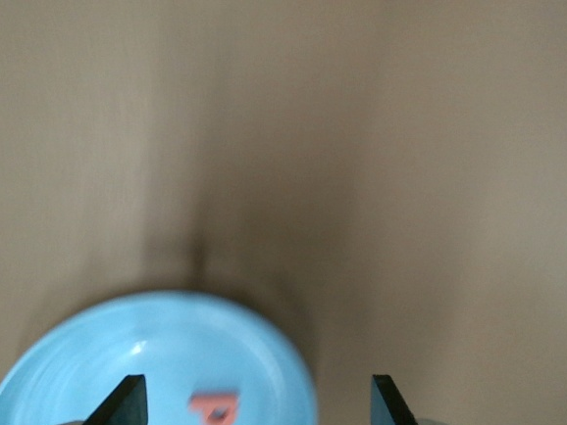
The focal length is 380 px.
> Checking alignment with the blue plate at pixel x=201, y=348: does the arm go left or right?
Left.
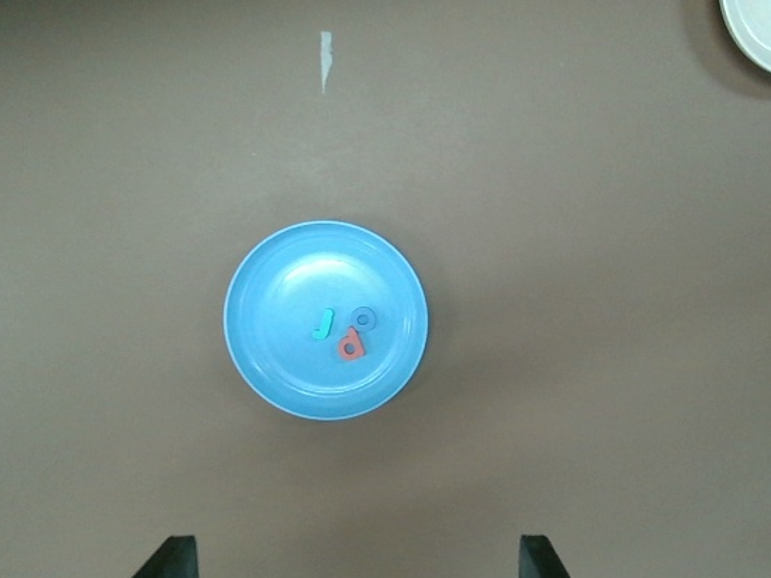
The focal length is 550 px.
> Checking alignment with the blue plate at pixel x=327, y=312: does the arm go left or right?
Left.
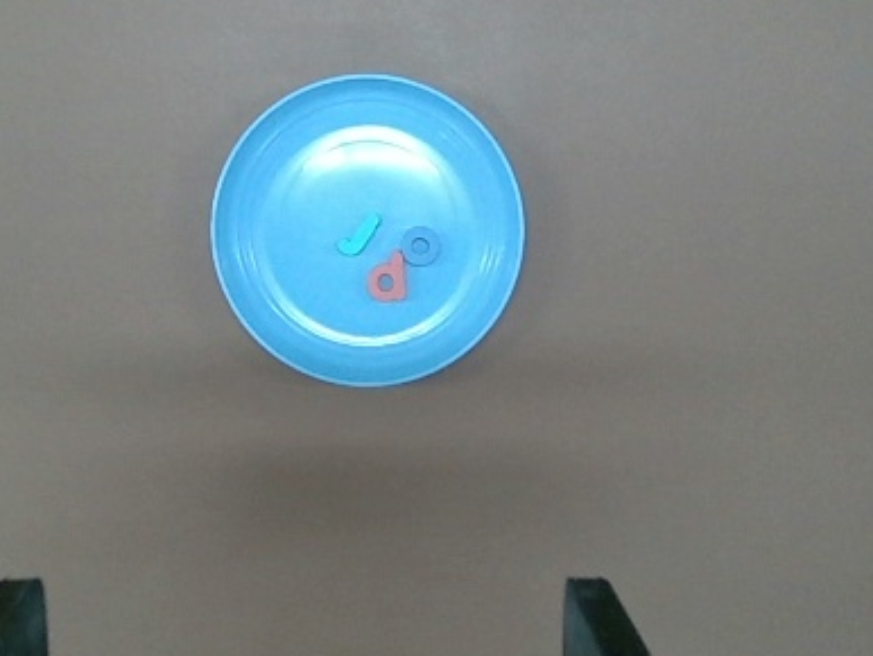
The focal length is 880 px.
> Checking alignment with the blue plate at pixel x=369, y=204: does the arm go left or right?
Right.
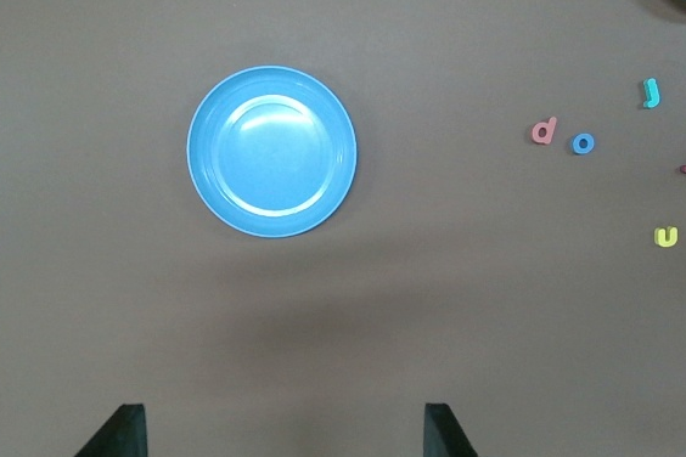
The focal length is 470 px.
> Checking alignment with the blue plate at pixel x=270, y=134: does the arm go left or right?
Left.
